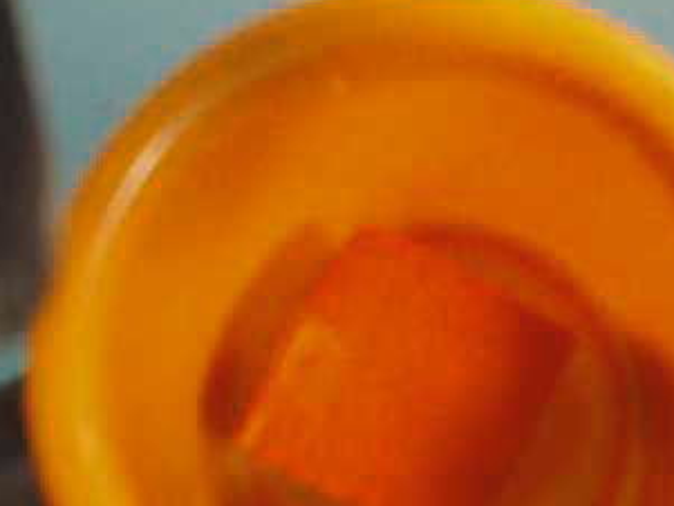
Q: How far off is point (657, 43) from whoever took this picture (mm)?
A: Approx. 225 millimeters
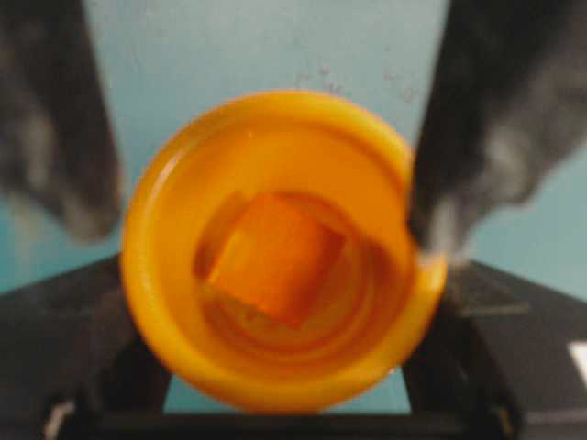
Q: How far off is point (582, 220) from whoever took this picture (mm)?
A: Approx. 216 millimeters
